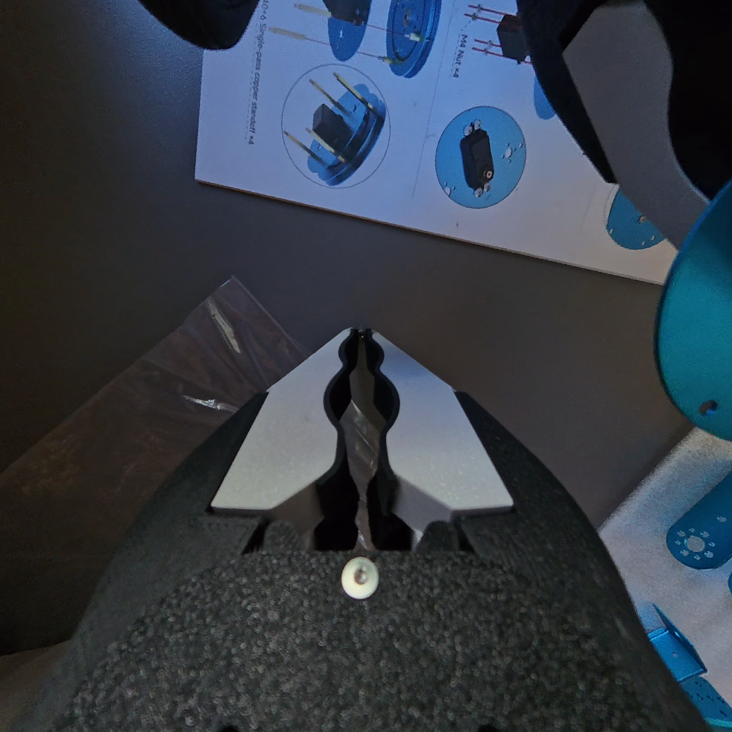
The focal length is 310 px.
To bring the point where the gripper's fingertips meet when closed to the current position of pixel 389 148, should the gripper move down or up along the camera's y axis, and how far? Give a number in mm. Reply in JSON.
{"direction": "up", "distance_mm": 80}

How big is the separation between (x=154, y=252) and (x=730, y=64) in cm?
19.1

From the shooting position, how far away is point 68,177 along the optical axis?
0.135 metres

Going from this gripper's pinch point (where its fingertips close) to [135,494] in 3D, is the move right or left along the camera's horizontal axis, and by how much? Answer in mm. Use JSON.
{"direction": "left", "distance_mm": 127}

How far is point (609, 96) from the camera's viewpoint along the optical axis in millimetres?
80

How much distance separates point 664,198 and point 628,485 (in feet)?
0.544

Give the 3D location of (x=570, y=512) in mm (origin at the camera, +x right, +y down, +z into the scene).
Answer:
(42, 30, 63)

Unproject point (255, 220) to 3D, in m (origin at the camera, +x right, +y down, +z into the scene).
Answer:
(-0.051, -0.067, 0.141)

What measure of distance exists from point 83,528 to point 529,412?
0.257 meters

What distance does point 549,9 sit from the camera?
0.268 feet

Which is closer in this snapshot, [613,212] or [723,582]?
[613,212]

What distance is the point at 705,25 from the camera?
6.1cm

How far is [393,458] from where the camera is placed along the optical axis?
74 mm

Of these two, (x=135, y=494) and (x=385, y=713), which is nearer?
(x=385, y=713)

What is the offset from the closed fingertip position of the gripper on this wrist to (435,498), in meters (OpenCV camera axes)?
(0.016, 0.043, -0.087)

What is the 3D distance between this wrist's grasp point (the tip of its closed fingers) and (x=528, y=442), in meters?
0.108

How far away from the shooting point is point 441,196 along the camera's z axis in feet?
0.459

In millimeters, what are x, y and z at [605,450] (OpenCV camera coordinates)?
(134, 47, 171)

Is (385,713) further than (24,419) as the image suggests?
No

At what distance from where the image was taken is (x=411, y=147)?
0.443ft

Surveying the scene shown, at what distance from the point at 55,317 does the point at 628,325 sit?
11.13 inches

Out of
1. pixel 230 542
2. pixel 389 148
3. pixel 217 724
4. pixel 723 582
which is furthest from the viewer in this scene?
pixel 723 582

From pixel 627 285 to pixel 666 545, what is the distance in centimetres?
15.7

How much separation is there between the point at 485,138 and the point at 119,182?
0.163 meters

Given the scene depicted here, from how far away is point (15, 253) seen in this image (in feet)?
0.464

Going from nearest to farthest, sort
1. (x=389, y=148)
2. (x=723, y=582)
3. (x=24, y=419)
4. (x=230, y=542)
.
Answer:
(x=230, y=542) < (x=389, y=148) < (x=24, y=419) < (x=723, y=582)

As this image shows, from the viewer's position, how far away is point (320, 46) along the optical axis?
0.126m
